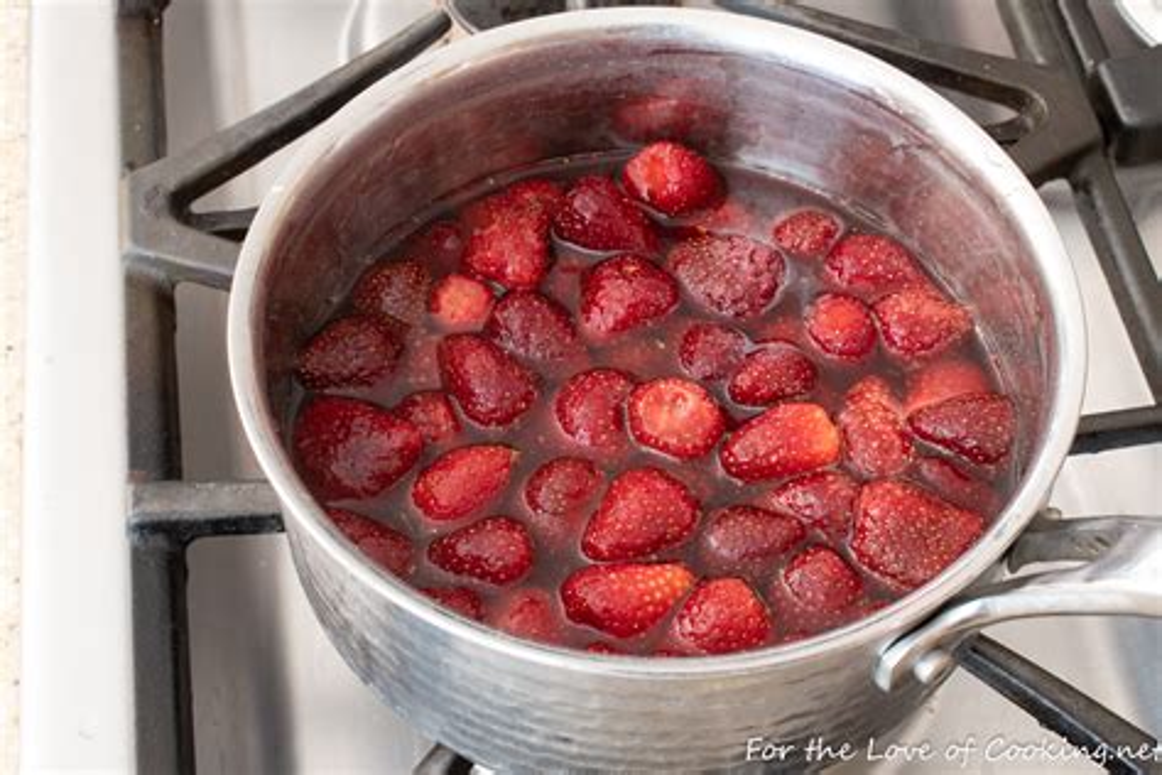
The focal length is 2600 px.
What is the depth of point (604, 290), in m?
0.672
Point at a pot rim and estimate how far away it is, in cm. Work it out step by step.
Location: (751, 45)
Opposite edges: (229, 324), (1082, 317)
Size in pixels = sqrt((1082 - 229)**2 + (324 - 317)**2) = 853 px
Real size ~ 20.6 cm
Distance = focal length * real size / size in pixels = 2600 * 20.6 / 853 = 62.8 cm
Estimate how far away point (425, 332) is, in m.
0.670
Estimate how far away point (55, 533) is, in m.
0.639
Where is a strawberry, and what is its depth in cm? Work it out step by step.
Location: (908, 533)
Opposite edges: (854, 528), (976, 538)
Size in pixels = sqrt((976 - 854)**2 + (538 - 528)**2) = 122 px
Real size ~ 2.9 cm
Distance = focal length * real size / size in pixels = 2600 * 2.9 / 122 = 61.8 cm
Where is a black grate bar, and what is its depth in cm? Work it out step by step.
Location: (241, 153)
Opposite edges: (128, 256), (442, 13)
Size in pixels = sqrt((442 - 128)**2 + (256 - 13)**2) = 397 px
Real size ~ 10.4 cm
Distance = focal length * real size / size in pixels = 2600 * 10.4 / 397 = 68.1 cm
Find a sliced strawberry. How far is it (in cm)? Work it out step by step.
Location: (623, 594)
Opposite edges: (565, 604), (692, 584)
Size in pixels = sqrt((692 - 565)**2 + (604 - 584)**2) = 129 px
Real size ~ 3.0 cm
Distance = focal length * real size / size in pixels = 2600 * 3.0 / 129 = 60.5 cm
